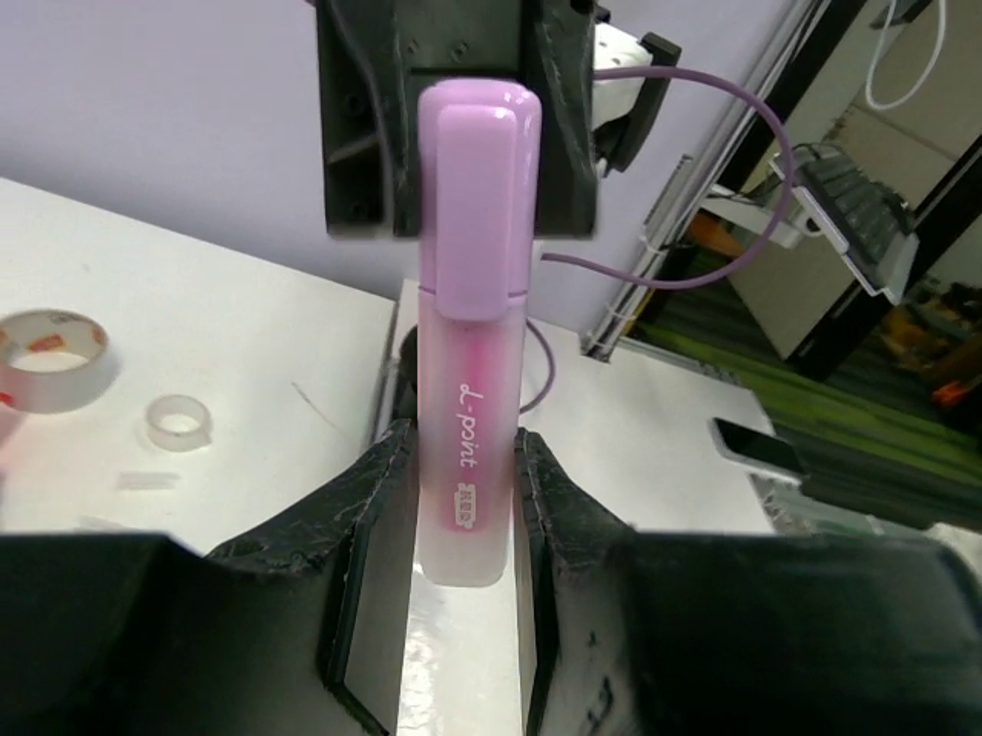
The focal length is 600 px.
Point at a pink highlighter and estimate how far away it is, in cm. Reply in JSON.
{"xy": [479, 123], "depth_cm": 11.1}
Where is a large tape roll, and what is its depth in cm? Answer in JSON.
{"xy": [49, 376], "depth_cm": 47.7}
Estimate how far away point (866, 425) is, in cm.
320.7
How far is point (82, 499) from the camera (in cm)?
45.4
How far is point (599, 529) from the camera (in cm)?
8.3
